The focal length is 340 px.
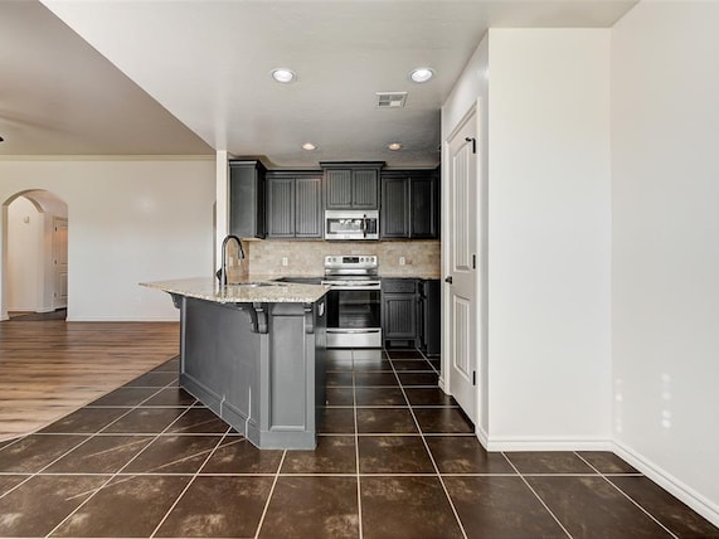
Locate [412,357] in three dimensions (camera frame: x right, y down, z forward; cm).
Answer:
(60, 101, 395)

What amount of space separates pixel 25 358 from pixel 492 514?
4.80 meters

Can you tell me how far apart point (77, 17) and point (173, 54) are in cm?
48

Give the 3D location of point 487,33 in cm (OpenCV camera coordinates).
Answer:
(72, -133, 195)

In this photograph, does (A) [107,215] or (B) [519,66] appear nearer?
(B) [519,66]

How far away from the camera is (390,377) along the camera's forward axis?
10.7ft

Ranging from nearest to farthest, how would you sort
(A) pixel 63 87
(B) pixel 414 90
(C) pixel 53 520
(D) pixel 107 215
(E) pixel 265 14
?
1. (C) pixel 53 520
2. (E) pixel 265 14
3. (B) pixel 414 90
4. (A) pixel 63 87
5. (D) pixel 107 215

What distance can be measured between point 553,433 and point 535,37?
2.24 meters

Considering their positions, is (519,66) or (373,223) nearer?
(519,66)

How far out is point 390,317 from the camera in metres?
4.30

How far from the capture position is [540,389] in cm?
196

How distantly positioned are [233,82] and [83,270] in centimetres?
527

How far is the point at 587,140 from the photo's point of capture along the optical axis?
196 centimetres

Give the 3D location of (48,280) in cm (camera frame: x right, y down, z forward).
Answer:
(-659, 23, 708)

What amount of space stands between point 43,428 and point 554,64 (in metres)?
3.81

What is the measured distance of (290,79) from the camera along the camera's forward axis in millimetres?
2461

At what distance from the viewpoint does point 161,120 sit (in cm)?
435

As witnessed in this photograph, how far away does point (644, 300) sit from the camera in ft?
5.72

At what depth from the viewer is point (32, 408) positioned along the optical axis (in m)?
2.44

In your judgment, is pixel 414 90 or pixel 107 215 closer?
pixel 414 90

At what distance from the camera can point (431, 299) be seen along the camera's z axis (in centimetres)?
402

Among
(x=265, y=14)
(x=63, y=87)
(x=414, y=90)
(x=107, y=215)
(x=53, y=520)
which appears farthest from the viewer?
(x=107, y=215)

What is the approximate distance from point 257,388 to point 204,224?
4648 mm
